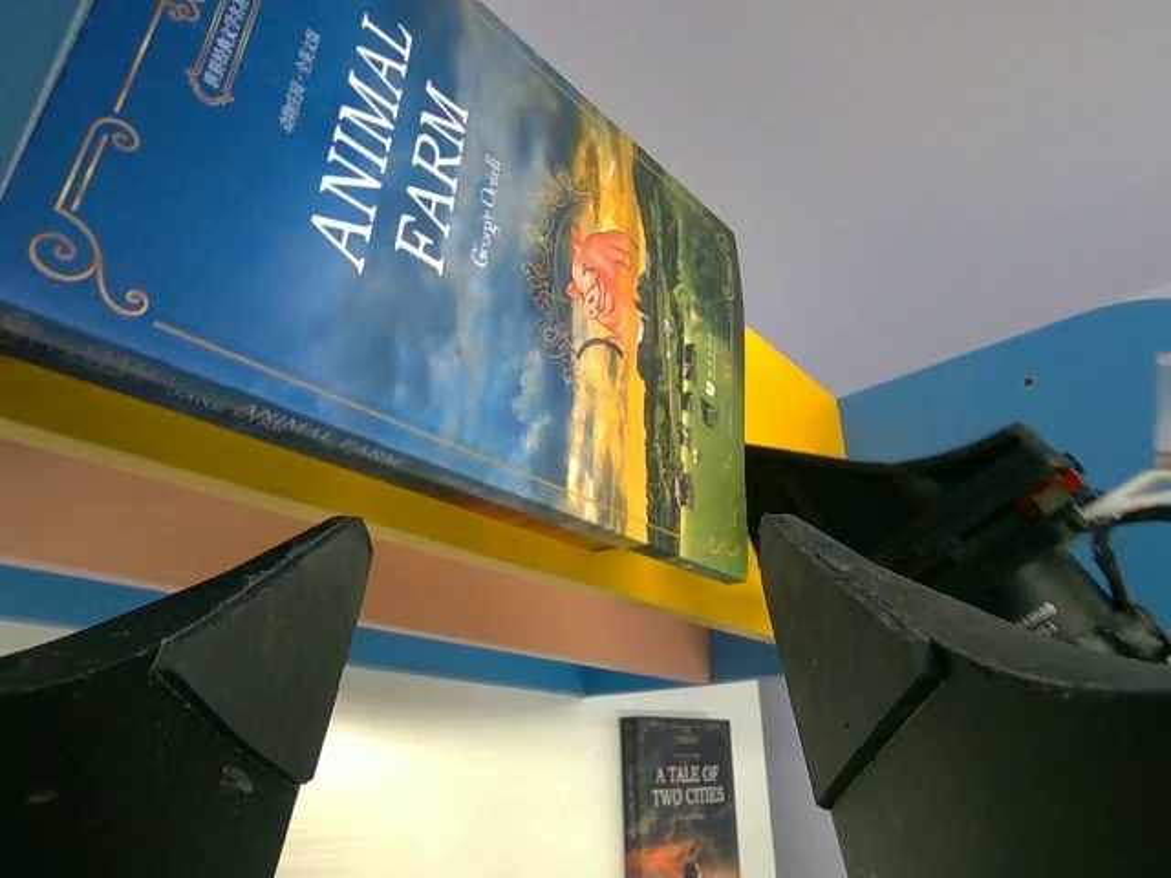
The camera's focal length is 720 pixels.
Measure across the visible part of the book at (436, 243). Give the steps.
Real size ≈ 21.6 cm
Opposite edges: (39, 110), (742, 345)
Apparent size = √((742 - 39)² + (345 - 110)²) = 741 px
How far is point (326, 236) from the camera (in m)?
0.160
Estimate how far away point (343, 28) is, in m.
0.173
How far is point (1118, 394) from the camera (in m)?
0.415
